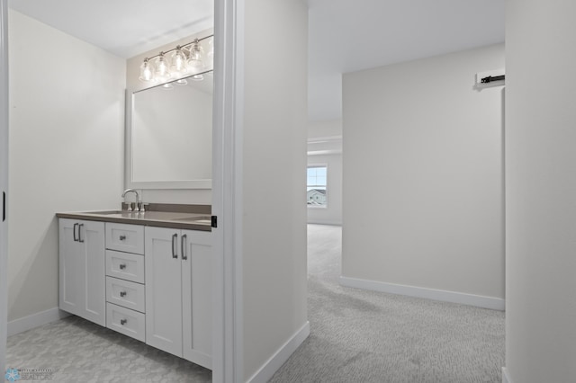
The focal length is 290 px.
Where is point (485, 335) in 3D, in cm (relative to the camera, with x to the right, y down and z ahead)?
(140, 103, 203)

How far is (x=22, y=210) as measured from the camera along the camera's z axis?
2.11 metres

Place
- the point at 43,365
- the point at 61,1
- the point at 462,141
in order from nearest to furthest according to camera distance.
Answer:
1. the point at 43,365
2. the point at 61,1
3. the point at 462,141

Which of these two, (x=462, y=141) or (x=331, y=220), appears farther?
(x=331, y=220)

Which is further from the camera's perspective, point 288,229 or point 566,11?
point 288,229

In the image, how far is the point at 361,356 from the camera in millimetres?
1759

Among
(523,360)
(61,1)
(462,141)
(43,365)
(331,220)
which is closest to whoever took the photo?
(523,360)

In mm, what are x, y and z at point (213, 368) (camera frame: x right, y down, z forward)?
(-343, 817, 1321)

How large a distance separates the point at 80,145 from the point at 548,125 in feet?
10.1

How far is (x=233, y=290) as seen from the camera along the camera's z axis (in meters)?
1.32

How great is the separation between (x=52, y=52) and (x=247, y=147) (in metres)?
2.09

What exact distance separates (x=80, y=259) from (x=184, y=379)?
1268 mm

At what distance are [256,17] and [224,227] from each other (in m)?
1.08

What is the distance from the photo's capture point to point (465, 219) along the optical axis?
2633 millimetres

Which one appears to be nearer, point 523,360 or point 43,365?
point 523,360

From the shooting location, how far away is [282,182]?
1.72 metres

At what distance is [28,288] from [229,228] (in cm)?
196

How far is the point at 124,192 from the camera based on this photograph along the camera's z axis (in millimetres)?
2598

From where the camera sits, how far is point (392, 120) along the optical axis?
2.95 metres

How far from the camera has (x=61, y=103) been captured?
2.34 m

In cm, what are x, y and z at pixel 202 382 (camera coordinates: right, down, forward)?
(-46, 103, 154)

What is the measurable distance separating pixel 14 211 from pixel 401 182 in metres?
3.26

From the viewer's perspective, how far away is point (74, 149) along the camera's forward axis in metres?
2.43
